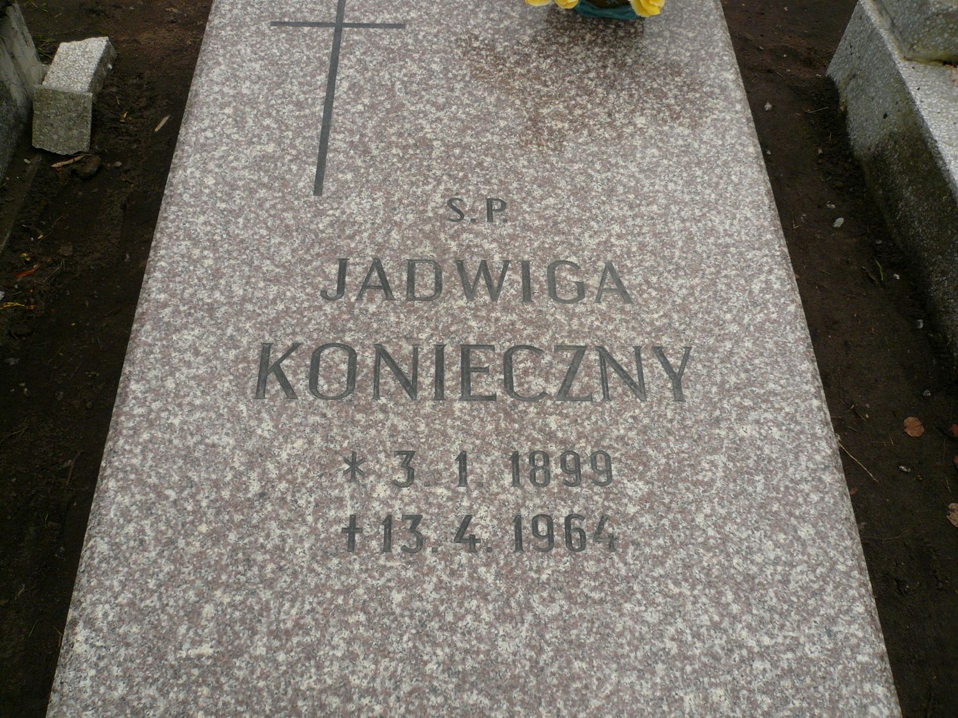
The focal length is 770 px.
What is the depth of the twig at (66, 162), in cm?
170.1
